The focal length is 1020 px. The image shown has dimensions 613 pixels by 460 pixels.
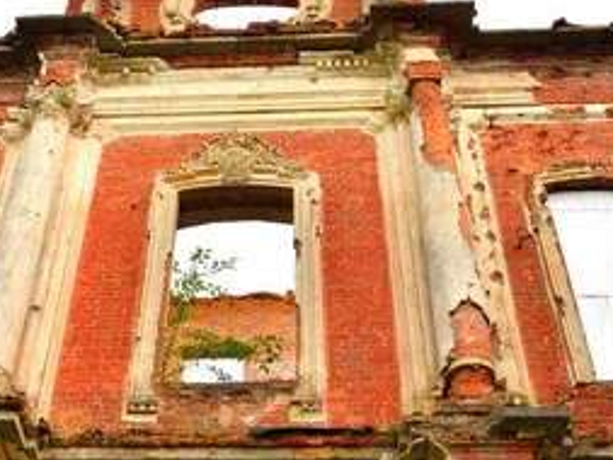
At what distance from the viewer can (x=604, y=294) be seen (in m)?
8.48

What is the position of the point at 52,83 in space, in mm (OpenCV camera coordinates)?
(-2466, -1416, 9848)

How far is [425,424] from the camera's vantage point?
6549 millimetres

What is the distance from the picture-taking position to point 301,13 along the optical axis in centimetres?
1156

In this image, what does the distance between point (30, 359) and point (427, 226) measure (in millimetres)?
3301

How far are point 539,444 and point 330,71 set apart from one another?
5.10 m

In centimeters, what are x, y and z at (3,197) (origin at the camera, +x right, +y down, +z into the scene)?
(-273, -30, 908)

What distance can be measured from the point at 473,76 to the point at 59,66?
4.19 metres

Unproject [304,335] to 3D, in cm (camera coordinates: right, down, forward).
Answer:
(-2, 82, 792)

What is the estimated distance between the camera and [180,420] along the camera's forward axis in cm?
729

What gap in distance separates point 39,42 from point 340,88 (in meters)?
3.15

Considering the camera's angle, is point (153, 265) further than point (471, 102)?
No

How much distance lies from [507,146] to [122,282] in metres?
3.84

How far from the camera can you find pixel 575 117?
32.8 feet

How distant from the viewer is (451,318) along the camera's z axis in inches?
295

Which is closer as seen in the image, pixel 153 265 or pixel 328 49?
pixel 153 265

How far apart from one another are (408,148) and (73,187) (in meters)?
3.05

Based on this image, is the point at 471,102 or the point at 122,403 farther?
the point at 471,102

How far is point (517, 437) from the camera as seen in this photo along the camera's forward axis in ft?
21.1

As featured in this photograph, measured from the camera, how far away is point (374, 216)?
891 cm

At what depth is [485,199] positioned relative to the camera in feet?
29.6
